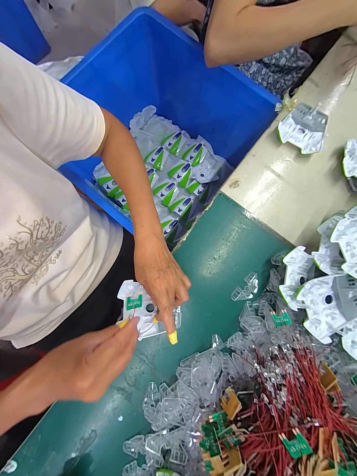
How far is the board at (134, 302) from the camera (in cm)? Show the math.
Edge pixels: (126, 309), (142, 294)
Real span ≈ 3.2 cm
Apparent span = √((142 - 126)² + (309 - 294)²) = 22 px
Focal length ≈ 170 px
Depth = focal length × real span / apparent span = 170 × 3.2 / 22 = 24.7 cm
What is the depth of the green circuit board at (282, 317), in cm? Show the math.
Edge pixels: (272, 319), (289, 316)
Real span ≈ 2.9 cm
Apparent span = √((289 - 272)² + (319 - 316)²) = 17 px
Depth = focal length × real span / apparent span = 170 × 2.9 / 17 = 29.0 cm
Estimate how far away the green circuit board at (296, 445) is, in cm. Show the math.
Edge pixels: (293, 428), (309, 455)
Real span ≈ 3.5 cm
Apparent span = √((309 - 293)² + (455 - 428)²) = 31 px
Depth = focal length × real span / apparent span = 170 × 3.5 / 31 = 19.2 cm
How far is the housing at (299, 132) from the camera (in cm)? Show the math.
Edge pixels: (279, 123), (322, 147)
Real span ≈ 10.5 cm
Apparent span = √((322 - 279)² + (147 - 123)²) = 49 px
Depth = focal length × real span / apparent span = 170 × 10.5 / 49 = 36.4 cm
